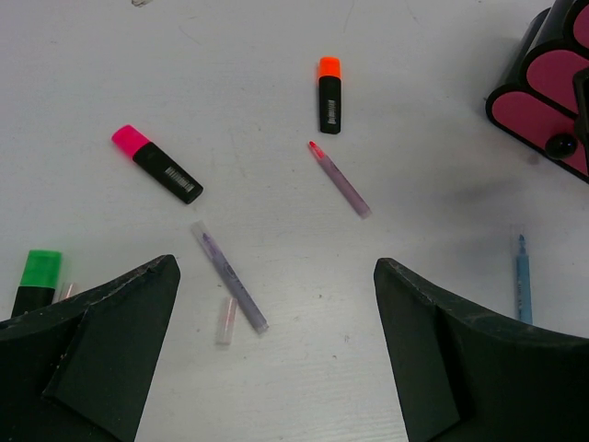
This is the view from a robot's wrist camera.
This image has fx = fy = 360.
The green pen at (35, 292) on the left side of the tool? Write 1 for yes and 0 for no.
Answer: 1
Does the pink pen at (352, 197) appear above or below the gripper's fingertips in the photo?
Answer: Above.
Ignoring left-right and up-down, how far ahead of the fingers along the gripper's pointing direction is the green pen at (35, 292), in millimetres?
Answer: 59 mm.
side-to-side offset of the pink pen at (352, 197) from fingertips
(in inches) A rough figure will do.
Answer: 3 in to the right.
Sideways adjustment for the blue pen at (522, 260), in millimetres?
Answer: 259 mm to the right.
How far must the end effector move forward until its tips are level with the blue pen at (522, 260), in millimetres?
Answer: 136 mm.
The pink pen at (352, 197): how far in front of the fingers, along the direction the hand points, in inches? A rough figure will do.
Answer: 7 in.
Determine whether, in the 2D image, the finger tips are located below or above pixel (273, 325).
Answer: Above.
